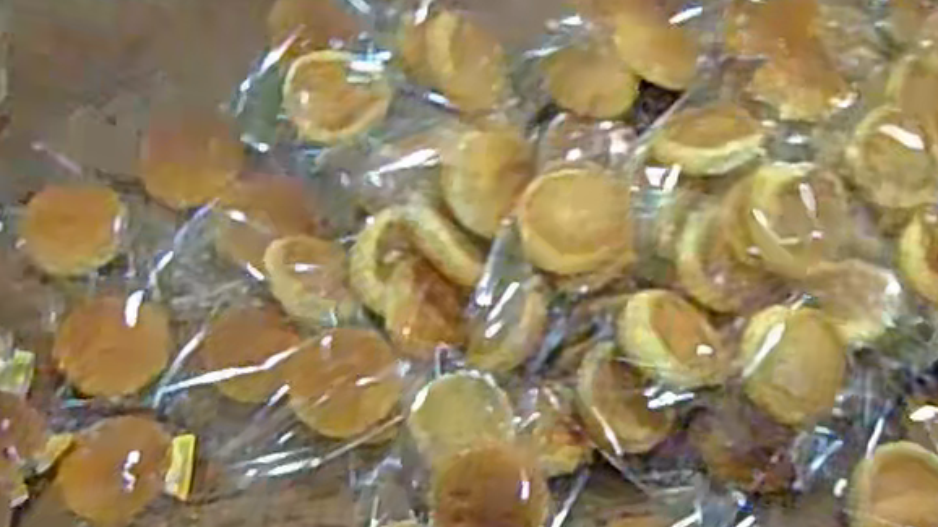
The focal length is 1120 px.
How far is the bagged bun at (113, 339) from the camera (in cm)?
96.5
